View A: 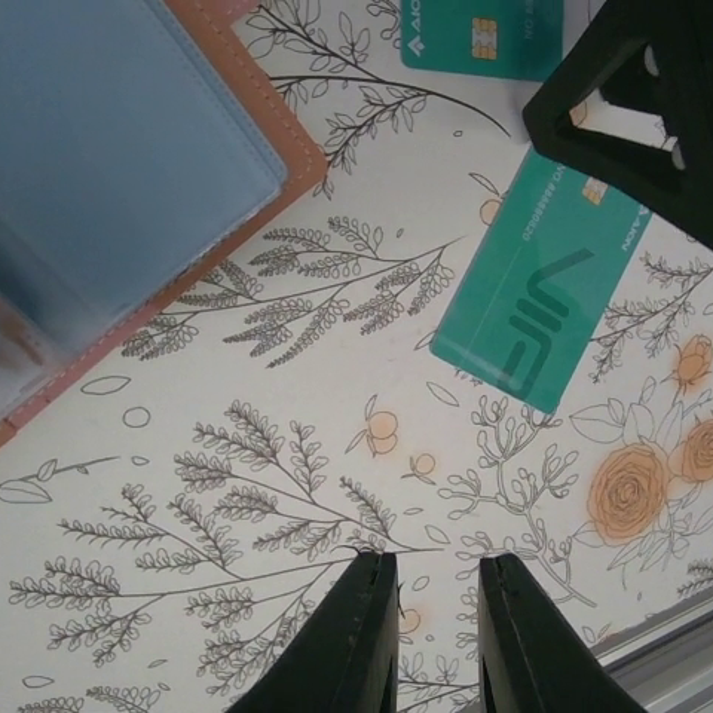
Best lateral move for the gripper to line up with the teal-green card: right.
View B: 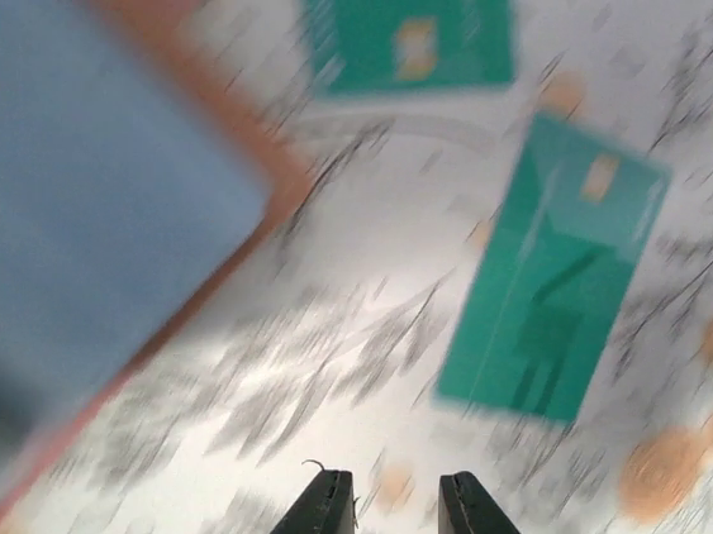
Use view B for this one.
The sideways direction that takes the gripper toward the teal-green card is right.
